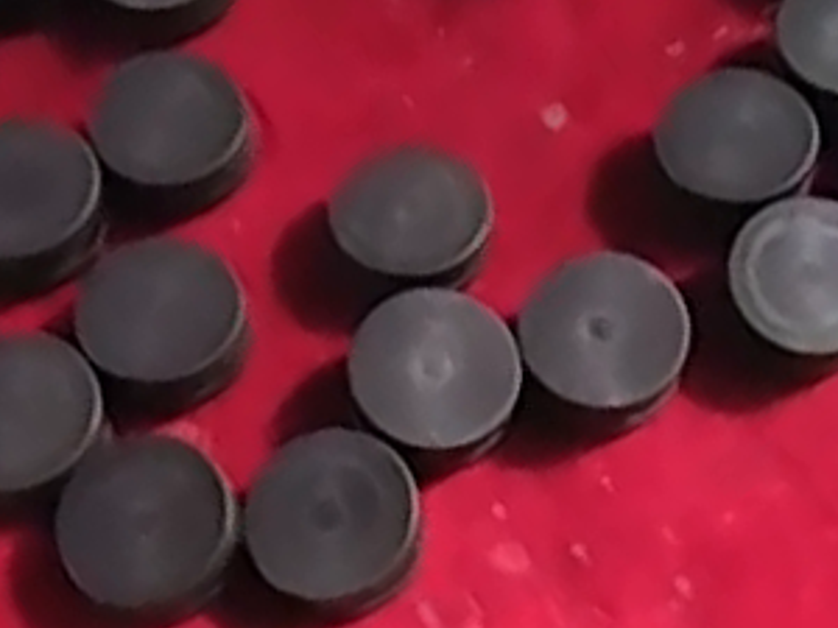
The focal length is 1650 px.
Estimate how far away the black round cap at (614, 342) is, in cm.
33.1
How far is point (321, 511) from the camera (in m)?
0.306
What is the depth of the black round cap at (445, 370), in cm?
32.7
